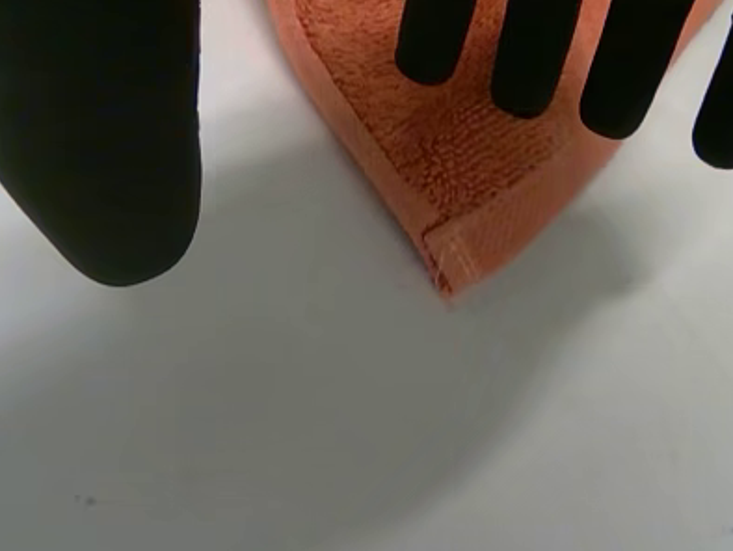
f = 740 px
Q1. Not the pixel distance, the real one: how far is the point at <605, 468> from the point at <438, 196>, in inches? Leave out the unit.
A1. 2.8

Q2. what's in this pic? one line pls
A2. The corner of an orange towel on a pale surface, with black gripper fingers reaching in from the top.

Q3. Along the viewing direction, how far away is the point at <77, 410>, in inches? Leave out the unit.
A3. 5.6

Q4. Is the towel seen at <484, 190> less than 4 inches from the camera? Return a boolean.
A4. False

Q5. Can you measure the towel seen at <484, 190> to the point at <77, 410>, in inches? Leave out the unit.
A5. 3.8

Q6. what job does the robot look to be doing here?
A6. It seems to be handling a cloth on a flat surface, maybe to grasp or fold it.

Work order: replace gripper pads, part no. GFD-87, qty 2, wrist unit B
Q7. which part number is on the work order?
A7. The part number is GFD-87.

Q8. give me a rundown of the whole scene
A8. An orange terry towel lies on a pale, greyish-white surface, with one corner pointing down toward the middle of the view. Black gripper fingers come in from the top, some of them over the towel, and a wider black shape is at the upper left. Soft shadows fall across the surface, which is otherwise mostly empty.

